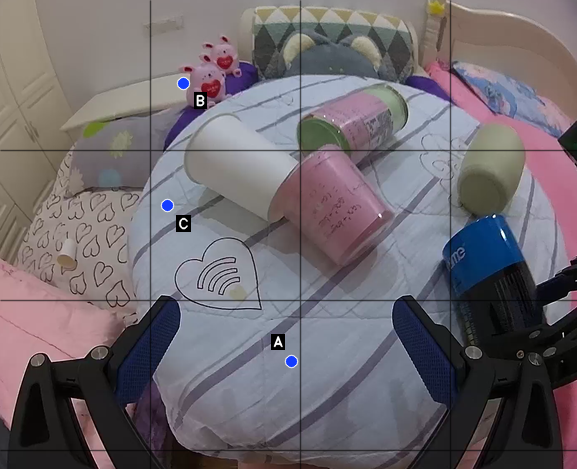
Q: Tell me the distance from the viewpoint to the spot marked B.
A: 0.997 meters.
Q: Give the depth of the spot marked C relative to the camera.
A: 0.228 meters.
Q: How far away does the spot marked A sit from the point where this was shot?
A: 0.152 meters.
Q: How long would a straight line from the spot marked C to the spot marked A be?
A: 0.179 meters.
